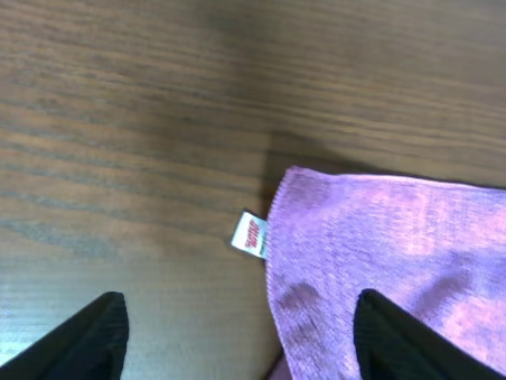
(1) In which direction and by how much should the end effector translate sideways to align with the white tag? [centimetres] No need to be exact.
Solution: 1 cm right.
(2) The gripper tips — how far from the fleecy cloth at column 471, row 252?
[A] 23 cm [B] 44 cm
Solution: [A]
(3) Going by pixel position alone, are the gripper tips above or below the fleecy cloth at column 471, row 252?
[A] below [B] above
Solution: [A]
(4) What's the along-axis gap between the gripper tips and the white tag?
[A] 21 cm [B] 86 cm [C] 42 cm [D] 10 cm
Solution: [D]
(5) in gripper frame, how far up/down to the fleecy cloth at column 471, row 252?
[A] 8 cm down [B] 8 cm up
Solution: [A]
